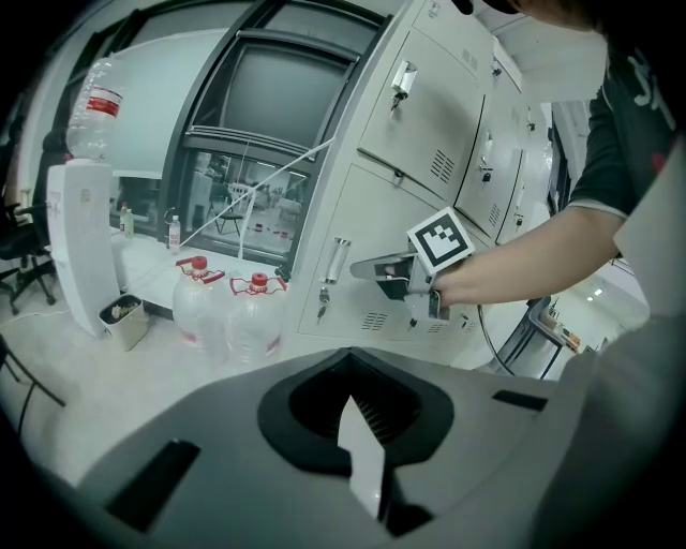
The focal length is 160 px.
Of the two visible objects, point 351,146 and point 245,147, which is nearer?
point 351,146

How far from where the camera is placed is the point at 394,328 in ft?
1.606

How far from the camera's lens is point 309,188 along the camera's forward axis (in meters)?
0.920

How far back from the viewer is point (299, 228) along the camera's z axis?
106.0 cm

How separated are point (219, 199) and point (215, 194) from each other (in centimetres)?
4.1

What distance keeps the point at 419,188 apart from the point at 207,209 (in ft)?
4.042

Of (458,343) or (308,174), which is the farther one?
(308,174)

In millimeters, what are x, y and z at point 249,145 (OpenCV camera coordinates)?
(-527, -715, 691)

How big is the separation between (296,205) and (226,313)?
2.548 feet

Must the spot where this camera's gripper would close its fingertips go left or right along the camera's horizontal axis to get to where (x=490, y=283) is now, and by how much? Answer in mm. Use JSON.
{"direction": "right", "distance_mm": 190}

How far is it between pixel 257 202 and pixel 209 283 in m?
0.659

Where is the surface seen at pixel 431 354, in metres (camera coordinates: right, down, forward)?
(0.396, 0.367, 0.639)

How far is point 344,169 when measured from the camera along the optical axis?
11.09 inches

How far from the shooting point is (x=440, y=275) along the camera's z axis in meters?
0.207

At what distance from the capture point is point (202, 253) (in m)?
0.816

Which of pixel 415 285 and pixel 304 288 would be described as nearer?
pixel 415 285

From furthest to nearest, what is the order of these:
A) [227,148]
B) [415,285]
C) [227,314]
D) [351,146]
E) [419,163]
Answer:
[227,148], [227,314], [419,163], [351,146], [415,285]

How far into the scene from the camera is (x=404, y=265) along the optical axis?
0.758ft

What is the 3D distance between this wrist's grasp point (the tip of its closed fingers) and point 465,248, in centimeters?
18.0

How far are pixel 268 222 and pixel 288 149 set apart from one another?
0.482m

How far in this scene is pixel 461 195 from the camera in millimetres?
352

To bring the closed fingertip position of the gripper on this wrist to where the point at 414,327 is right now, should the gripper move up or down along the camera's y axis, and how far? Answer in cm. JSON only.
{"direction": "down", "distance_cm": 13.2}

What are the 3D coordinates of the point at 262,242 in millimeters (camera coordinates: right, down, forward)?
(-577, -216, 1069)

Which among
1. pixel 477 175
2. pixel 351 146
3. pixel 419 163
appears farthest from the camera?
pixel 477 175

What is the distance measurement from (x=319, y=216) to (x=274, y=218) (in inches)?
33.85

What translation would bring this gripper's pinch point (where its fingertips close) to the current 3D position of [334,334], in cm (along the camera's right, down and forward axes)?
(-3.3, 11.8, 33.1)

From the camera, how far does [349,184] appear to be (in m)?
0.296
